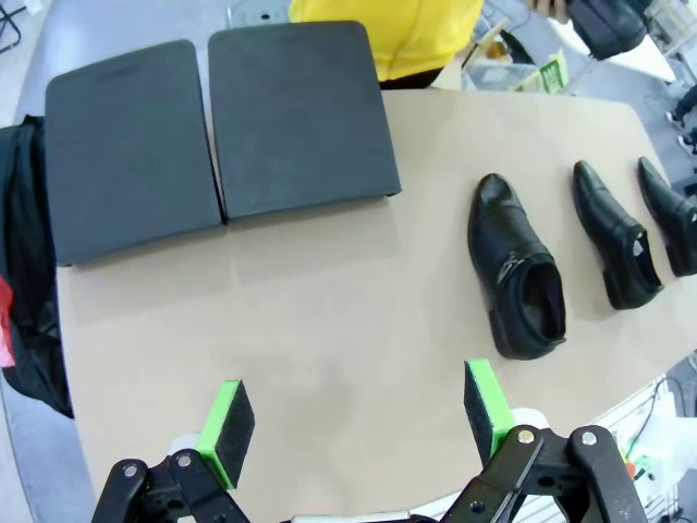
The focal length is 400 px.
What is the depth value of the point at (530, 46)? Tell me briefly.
Looks like 204.9 cm.
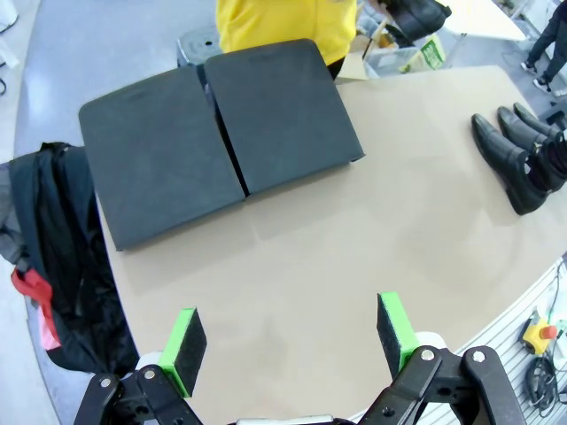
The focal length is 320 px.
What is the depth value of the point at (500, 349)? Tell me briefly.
Looks like 64.9 cm.
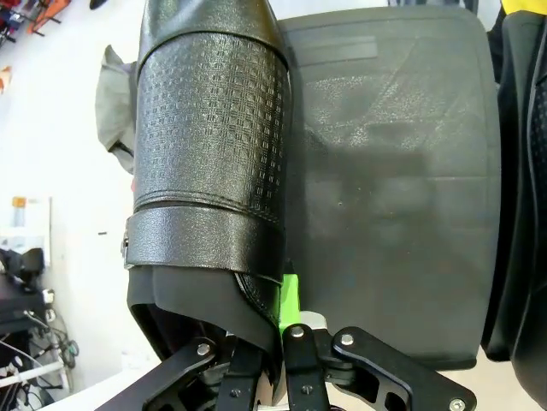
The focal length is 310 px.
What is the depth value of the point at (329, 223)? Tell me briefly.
Looks like 20.1 cm.
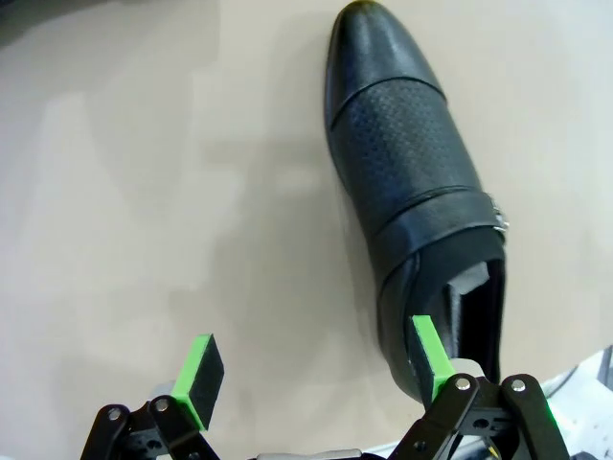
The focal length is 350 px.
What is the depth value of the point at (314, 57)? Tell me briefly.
Looks like 21.9 cm.
